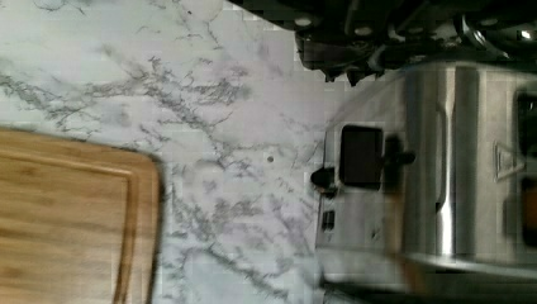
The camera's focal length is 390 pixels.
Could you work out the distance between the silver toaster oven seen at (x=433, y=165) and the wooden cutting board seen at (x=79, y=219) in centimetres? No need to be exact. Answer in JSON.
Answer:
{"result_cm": 28}
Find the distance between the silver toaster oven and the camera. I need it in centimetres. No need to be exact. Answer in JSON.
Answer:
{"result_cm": 22}
